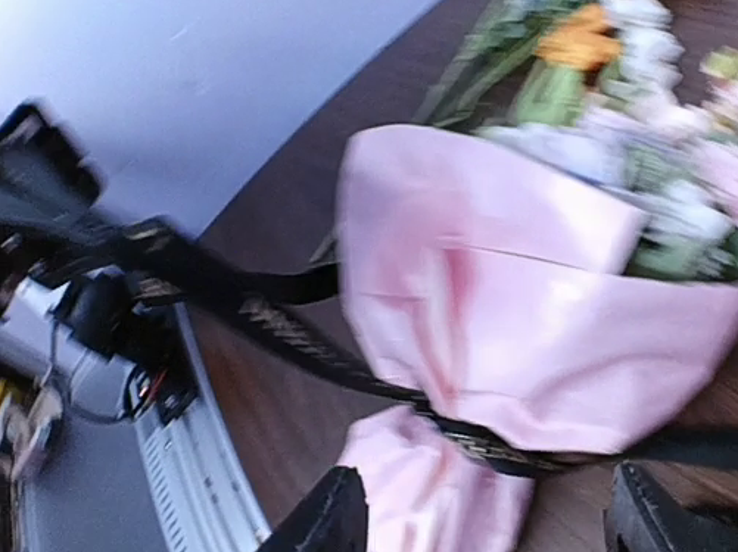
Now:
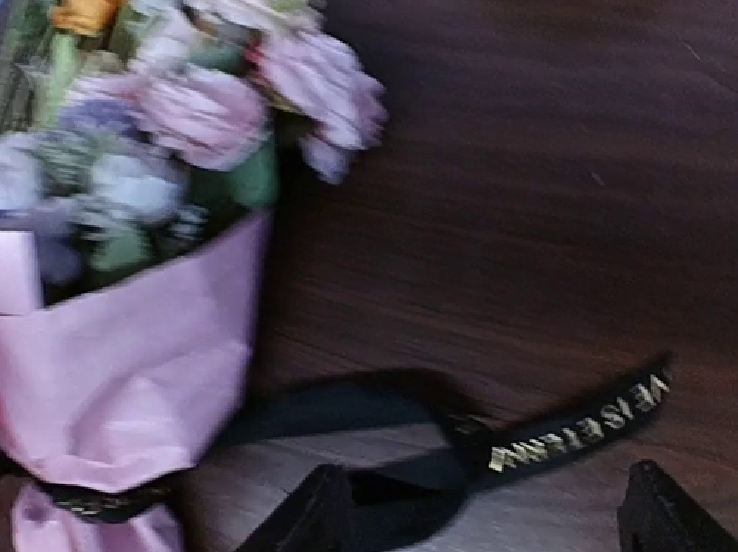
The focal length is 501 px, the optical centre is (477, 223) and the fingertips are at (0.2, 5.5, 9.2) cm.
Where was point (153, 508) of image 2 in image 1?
[526, 478]
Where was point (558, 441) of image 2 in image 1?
out of view
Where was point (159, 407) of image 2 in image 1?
[629, 393]
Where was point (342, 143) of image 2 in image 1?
out of view
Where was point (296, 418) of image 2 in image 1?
[711, 449]
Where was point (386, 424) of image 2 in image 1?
out of view
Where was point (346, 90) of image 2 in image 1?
out of view
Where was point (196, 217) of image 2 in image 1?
[724, 258]
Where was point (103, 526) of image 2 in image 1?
[488, 471]
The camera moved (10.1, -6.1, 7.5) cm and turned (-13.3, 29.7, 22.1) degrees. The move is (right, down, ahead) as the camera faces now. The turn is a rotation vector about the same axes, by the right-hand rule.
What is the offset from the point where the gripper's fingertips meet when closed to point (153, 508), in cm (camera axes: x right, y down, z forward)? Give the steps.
Same point in image 1: (526, 478)
Lens distortion: too large to triangulate
Estimated depth ~ 18.6 cm
Right of the camera ~ -16.3 cm
Down from the camera ~ 14.3 cm
Offset = (right, down, depth) - fingertips = (-16.3, 14.3, 18.6) - (0.2, 5.5, 9.2) = (-16.5, 8.8, 9.4) cm
Is that point where the fingertips would close? no
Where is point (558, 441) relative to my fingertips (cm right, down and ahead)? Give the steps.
Same point in image 1: out of view, so can't triangulate
Estimated depth ~ 19.9 cm
Right of the camera ~ 3.5 cm
Down from the camera ~ 9.3 cm
Offset = (right, down, depth) - fingertips = (3.5, 9.3, 19.9) - (0.2, 5.5, 9.2) = (3.3, 3.8, 10.7) cm
Is that point where the fingertips would close? no
